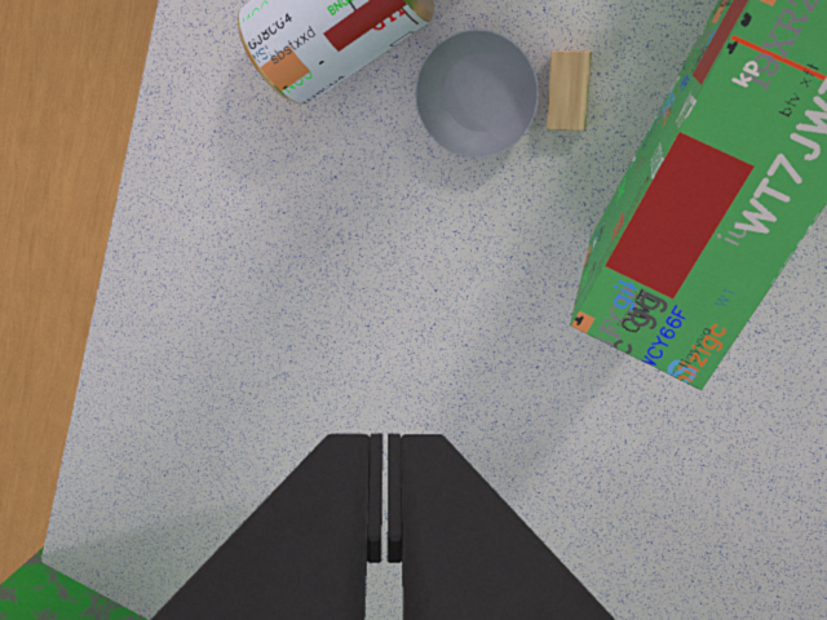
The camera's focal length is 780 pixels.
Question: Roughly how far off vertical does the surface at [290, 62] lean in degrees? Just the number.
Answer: 66

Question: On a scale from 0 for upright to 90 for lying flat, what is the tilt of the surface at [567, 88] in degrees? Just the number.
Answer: 90

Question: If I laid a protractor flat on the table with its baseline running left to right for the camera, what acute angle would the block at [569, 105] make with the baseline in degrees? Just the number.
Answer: 90

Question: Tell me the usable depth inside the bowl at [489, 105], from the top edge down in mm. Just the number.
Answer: 19

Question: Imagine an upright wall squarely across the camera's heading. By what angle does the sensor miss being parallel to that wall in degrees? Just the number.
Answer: 65

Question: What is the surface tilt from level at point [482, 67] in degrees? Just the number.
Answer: 0

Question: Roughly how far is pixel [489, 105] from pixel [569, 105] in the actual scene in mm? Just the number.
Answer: 56

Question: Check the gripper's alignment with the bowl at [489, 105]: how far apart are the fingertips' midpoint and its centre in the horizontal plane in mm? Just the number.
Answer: 73

